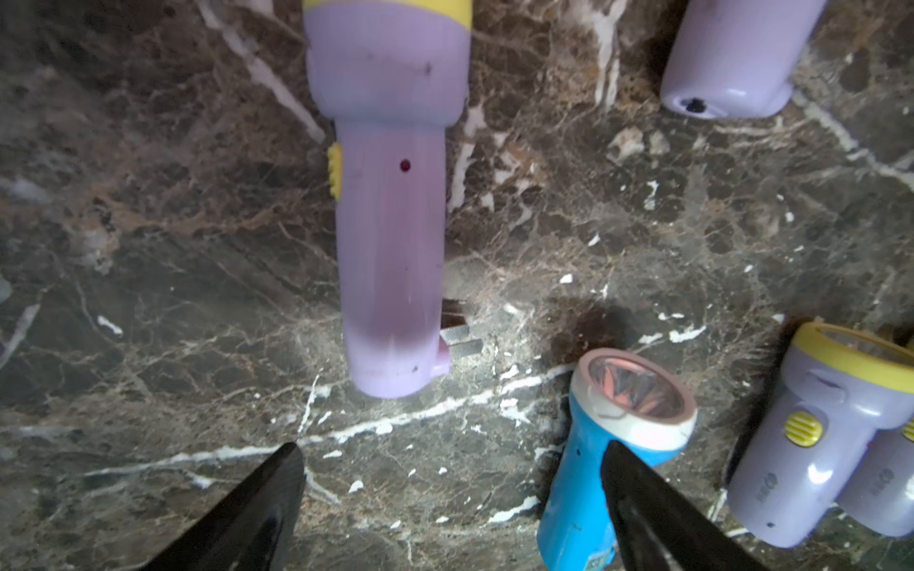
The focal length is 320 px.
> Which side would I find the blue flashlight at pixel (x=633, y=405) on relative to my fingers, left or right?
right
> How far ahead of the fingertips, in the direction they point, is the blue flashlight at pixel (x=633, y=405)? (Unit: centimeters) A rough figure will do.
3
